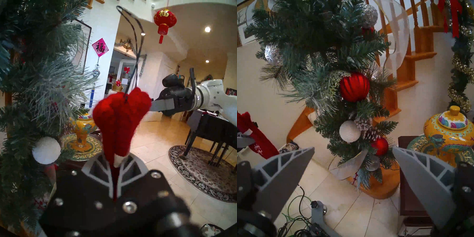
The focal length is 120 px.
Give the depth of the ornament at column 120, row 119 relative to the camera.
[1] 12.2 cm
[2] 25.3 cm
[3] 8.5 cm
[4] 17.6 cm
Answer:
3
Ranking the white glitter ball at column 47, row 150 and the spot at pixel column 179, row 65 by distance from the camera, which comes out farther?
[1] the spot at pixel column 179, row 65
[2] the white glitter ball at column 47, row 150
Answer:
1
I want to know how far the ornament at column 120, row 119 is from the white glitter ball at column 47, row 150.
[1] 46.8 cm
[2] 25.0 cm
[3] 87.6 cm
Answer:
2
